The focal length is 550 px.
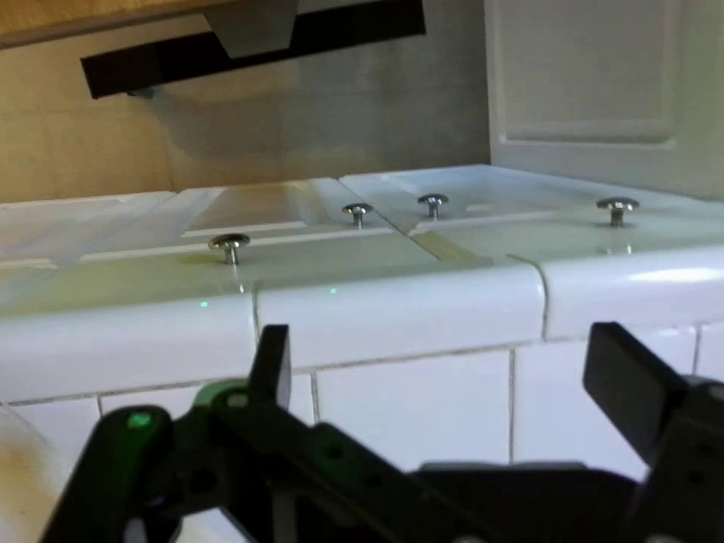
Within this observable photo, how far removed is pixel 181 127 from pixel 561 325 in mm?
999

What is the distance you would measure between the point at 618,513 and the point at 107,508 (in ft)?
0.26

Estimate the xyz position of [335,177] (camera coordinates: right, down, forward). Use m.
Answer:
(-0.059, -0.203, 1.195)

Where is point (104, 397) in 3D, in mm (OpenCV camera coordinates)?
(-133, 65, 279)

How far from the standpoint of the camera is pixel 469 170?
1034 mm

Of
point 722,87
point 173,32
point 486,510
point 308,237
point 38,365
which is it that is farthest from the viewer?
point 173,32

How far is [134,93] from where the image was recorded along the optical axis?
3.560ft

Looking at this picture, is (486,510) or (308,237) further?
(308,237)

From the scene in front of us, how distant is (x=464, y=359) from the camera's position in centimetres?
30.6

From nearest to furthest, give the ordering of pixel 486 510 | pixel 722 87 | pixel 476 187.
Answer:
1. pixel 486 510
2. pixel 722 87
3. pixel 476 187

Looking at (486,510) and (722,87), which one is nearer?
(486,510)

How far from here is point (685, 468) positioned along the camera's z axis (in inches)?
3.52

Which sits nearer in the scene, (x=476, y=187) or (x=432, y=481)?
(x=432, y=481)

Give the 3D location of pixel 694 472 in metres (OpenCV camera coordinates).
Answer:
(0.052, 0.031, 0.089)

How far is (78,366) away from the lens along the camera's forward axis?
274 millimetres

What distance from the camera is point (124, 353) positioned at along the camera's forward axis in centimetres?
27.6

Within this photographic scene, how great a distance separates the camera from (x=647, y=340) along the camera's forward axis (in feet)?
1.05

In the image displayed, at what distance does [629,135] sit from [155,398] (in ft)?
2.12

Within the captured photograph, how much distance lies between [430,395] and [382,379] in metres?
0.03

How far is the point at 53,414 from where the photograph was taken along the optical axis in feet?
0.91

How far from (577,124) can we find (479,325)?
2.019ft

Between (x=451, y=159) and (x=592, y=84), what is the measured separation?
47.7cm

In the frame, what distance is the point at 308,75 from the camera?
3.744ft
